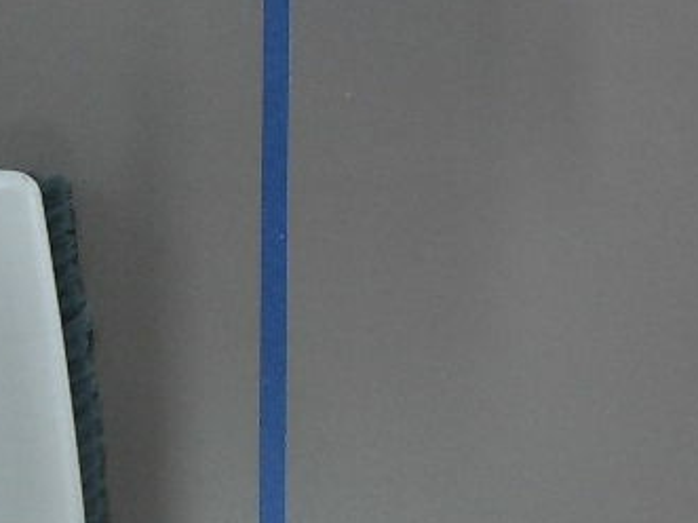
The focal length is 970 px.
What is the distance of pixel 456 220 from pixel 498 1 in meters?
0.086

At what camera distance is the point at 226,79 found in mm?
369

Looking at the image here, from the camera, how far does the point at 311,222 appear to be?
37.1 centimetres

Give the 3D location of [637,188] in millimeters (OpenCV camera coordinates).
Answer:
(110, -28, 375)

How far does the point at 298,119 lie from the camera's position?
37.0cm

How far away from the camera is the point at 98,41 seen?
368mm

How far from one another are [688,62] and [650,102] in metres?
0.021

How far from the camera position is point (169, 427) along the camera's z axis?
36.9cm

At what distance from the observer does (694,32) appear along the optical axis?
1.230ft

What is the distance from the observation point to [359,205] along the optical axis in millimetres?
371

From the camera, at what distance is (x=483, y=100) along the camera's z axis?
0.372 meters

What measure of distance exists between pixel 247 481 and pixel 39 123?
158 millimetres

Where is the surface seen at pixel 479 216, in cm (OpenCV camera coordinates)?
(5.0, -1.7, 37.3)

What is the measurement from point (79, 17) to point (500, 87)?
16.4cm

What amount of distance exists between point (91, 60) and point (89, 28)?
12mm

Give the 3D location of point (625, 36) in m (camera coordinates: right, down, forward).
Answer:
(0.105, -0.086, 0.374)

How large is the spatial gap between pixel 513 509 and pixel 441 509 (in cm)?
2.7

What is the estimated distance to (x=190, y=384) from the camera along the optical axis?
0.370 m
